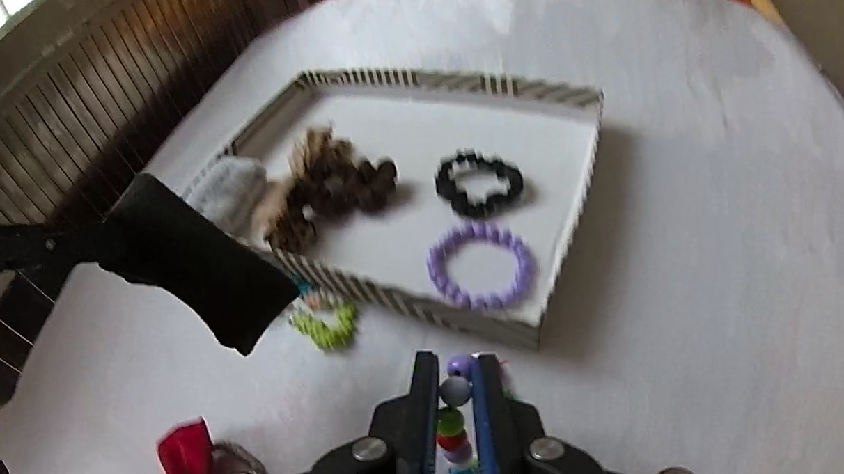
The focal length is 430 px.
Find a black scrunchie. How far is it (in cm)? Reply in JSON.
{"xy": [465, 206], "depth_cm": 30.4}
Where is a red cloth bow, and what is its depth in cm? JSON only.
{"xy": [186, 448], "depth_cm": 20.1}
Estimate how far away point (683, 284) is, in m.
0.249
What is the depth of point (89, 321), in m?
0.313
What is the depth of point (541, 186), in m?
0.315
